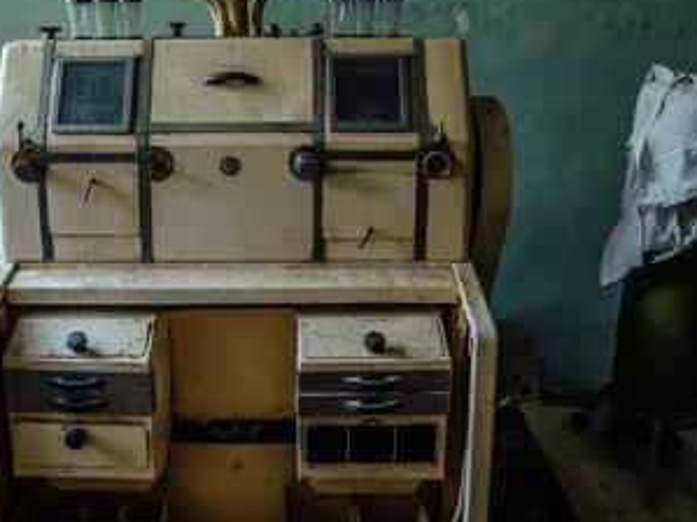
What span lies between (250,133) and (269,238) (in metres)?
0.27

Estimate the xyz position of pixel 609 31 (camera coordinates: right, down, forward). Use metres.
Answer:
(1.00, -0.89, 3.30)

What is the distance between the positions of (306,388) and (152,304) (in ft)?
1.39

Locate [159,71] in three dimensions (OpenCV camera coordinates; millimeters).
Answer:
(-498, -501, 2136)

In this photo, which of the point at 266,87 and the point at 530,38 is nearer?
the point at 266,87

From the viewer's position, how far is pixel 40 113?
2069mm

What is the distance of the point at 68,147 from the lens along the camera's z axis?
6.72ft

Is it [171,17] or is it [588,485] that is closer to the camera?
[588,485]

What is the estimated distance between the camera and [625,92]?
3.37 meters

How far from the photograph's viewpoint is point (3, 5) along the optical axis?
308 cm

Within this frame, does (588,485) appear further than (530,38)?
No

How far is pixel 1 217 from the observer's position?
6.85ft

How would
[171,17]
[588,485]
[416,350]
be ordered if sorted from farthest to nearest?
1. [171,17]
2. [588,485]
3. [416,350]

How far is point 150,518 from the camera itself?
218 centimetres

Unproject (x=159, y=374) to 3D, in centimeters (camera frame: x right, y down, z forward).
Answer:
(-47, 28, 207)

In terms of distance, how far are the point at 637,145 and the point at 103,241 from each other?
5.27 ft

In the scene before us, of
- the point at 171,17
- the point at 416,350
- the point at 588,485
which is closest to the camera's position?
the point at 416,350

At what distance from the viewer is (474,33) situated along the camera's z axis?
3.26 metres

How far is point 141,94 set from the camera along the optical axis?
2.11 meters

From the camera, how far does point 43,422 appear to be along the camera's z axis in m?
1.93

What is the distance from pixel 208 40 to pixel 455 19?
1.36 meters

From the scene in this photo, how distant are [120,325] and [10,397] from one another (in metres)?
0.30

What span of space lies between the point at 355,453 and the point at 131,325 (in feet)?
2.02
